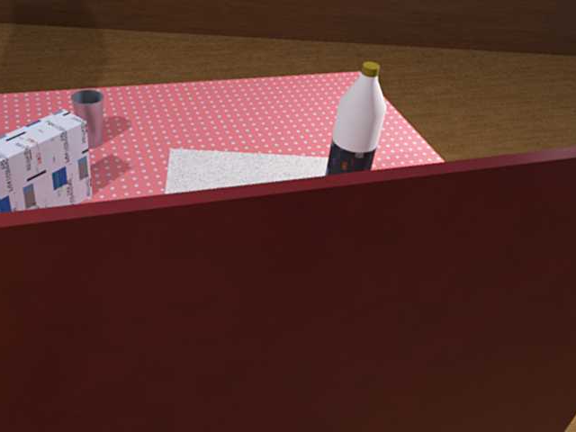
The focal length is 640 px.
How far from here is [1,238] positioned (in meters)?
0.547

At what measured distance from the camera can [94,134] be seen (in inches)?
53.80

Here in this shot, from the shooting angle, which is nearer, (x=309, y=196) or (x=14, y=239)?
(x=14, y=239)

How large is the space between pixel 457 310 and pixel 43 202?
2.451 feet

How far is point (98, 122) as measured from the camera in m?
1.356

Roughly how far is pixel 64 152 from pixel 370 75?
22.31 inches

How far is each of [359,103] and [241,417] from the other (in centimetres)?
59.4

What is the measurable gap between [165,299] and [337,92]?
3.871 ft

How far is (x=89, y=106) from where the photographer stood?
1.315 m

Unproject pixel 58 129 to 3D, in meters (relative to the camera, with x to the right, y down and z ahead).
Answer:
(-0.407, -0.154, 1.125)

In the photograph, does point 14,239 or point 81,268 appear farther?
point 81,268

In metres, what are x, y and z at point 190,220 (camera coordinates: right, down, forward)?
(-0.093, 0.005, 0.610)

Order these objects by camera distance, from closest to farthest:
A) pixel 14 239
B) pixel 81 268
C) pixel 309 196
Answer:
1. pixel 14 239
2. pixel 81 268
3. pixel 309 196

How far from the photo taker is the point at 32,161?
1091 millimetres

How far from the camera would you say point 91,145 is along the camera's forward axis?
4.537 ft

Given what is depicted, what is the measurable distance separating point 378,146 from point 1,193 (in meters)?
0.857

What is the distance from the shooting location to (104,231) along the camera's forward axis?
0.582m

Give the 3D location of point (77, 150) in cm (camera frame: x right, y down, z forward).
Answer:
(-38.8, -12.1, 117.2)

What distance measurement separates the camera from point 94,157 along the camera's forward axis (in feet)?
4.473

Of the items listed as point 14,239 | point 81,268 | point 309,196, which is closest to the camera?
point 14,239

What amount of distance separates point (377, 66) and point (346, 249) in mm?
542

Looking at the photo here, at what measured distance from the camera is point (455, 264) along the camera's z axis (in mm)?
804
